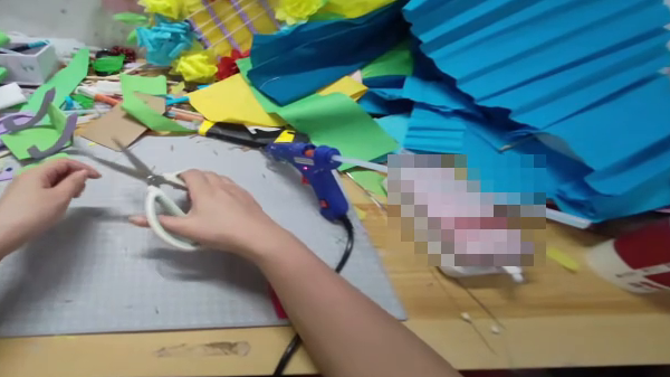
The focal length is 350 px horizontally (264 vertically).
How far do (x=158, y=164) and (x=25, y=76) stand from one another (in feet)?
0.894

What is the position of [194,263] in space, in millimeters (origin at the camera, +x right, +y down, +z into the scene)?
(-130, 99, 334)

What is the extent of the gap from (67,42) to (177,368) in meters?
0.608

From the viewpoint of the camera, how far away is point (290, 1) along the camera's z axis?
0.465 metres

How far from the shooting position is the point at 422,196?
458 millimetres

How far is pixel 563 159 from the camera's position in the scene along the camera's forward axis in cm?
53.7

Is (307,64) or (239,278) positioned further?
(307,64)

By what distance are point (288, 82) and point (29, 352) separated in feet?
1.636

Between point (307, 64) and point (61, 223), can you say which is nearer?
point (61, 223)

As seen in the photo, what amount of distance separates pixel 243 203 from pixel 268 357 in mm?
167

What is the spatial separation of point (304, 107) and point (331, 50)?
4.98 inches

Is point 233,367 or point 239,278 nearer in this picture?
point 233,367

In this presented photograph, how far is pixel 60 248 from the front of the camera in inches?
11.26

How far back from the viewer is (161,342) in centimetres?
28.3

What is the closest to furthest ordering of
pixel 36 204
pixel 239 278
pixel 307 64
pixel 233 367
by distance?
1. pixel 36 204
2. pixel 233 367
3. pixel 239 278
4. pixel 307 64

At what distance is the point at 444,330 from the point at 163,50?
0.541m

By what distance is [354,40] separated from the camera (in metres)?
0.511

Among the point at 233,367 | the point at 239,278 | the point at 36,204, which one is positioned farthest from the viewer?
the point at 239,278

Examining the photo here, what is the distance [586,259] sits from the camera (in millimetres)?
517

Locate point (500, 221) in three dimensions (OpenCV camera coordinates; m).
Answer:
(0.142, 0.039, 0.432)

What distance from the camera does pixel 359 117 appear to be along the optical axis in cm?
47.8

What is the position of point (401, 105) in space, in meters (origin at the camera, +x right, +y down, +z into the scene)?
(0.084, -0.153, 0.559)

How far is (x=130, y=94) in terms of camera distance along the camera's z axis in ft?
1.320
